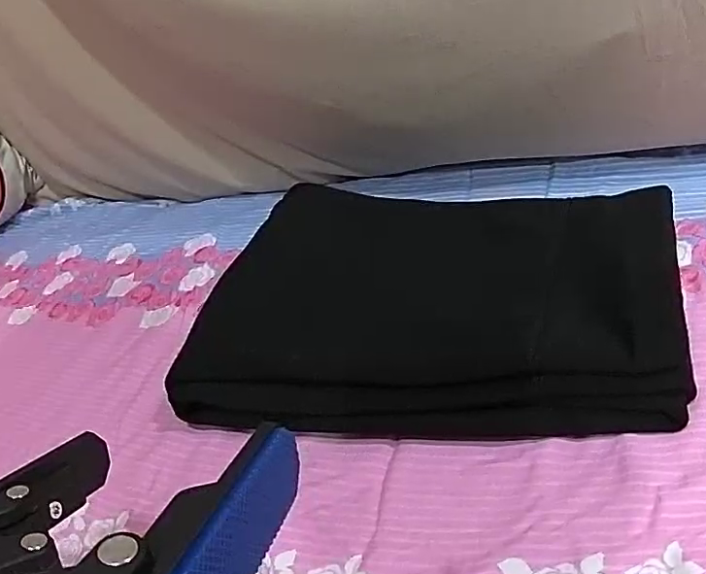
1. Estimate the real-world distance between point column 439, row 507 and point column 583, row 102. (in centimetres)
I'd say 32.0 centimetres.
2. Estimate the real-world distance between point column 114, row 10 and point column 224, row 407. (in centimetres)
I'd say 35.0 centimetres.
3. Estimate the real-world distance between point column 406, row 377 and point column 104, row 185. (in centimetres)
I'd say 50.0 centimetres.
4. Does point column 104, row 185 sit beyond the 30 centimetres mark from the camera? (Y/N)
Y
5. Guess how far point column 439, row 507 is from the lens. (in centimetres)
Approximately 27.9 centimetres.
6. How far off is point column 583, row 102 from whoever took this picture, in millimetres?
Looks like 426 millimetres.
